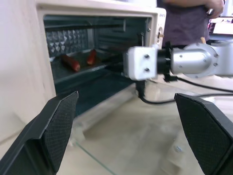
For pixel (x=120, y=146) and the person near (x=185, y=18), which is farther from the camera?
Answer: person near (x=185, y=18)
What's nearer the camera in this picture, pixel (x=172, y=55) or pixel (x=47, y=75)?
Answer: pixel (x=47, y=75)
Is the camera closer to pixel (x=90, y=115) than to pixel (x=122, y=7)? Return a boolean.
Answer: False
